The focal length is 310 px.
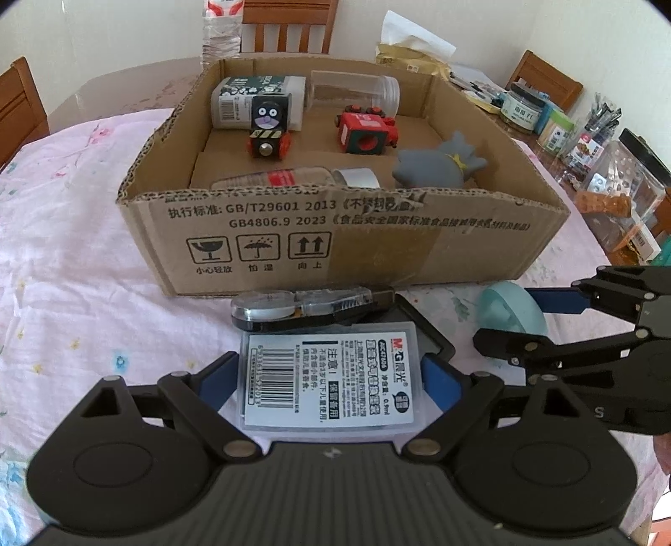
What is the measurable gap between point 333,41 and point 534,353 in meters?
1.279

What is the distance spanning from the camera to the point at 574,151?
371 mm

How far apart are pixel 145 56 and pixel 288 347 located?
1.330 metres

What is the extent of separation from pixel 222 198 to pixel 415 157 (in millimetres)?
129

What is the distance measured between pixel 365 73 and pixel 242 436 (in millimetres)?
345

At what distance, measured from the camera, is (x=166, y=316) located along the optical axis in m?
0.160

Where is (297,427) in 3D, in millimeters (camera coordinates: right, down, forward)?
(-15, 62, 124)

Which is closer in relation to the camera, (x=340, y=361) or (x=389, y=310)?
(x=340, y=361)

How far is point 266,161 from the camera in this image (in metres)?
0.218

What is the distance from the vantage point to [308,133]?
0.871 feet

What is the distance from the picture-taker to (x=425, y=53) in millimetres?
395

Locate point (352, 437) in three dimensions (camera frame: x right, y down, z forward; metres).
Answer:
(0.009, 0.068, 0.125)

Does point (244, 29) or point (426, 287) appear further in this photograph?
point (244, 29)

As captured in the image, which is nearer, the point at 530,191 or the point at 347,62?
the point at 530,191

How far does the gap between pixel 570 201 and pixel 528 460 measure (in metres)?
0.413

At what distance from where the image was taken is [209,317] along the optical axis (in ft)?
0.537

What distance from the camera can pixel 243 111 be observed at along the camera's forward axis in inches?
9.08

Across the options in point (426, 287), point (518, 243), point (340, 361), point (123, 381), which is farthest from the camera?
point (426, 287)

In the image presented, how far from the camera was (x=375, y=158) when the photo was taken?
0.819 feet

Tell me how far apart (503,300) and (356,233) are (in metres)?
0.107

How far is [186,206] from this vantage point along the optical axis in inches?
4.48

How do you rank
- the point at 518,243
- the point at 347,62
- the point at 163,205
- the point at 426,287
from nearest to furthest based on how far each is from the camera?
the point at 163,205 < the point at 518,243 < the point at 426,287 < the point at 347,62

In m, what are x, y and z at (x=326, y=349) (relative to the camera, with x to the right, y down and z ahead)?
(-0.003, 0.031, 0.141)
